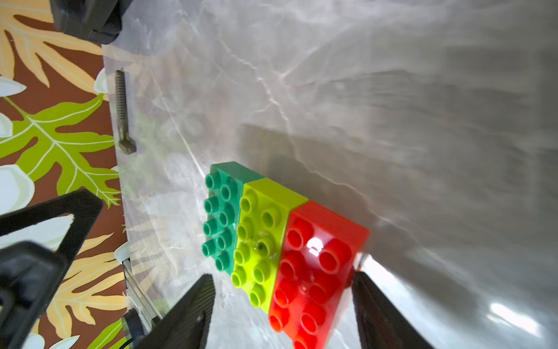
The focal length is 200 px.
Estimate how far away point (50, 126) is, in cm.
37.7
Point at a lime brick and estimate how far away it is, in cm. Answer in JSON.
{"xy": [268, 201], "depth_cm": 10.0}
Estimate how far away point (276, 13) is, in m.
0.12
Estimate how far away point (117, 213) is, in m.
0.48
